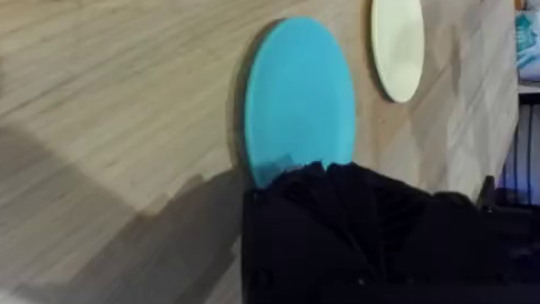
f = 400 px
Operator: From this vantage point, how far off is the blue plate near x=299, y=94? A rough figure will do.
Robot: Around 23 cm.
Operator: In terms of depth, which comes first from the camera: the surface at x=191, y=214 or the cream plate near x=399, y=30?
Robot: Going with the surface at x=191, y=214.
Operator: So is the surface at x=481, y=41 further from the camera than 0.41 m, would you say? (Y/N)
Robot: Y
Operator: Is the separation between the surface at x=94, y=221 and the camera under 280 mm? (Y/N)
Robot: Y
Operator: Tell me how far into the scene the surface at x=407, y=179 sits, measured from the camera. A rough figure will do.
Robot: That's 40 cm.
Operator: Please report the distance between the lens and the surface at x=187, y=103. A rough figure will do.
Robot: Around 17 cm.
